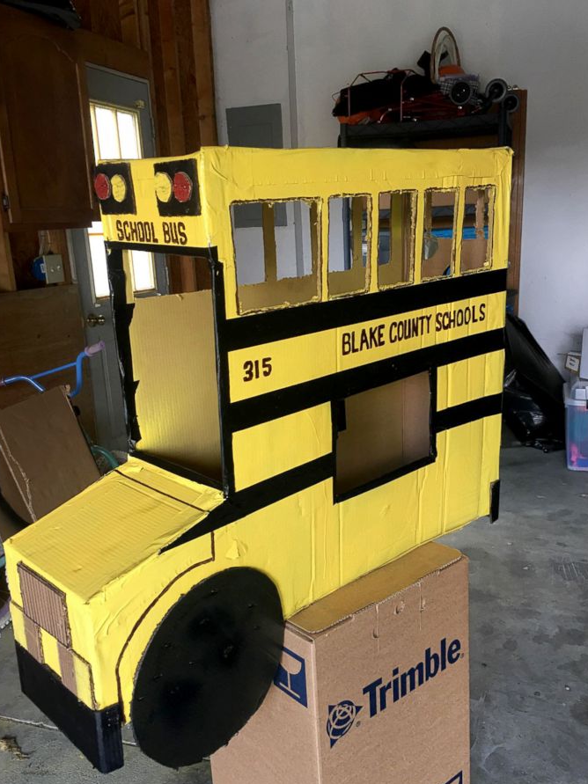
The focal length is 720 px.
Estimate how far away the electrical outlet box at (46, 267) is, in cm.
344.3
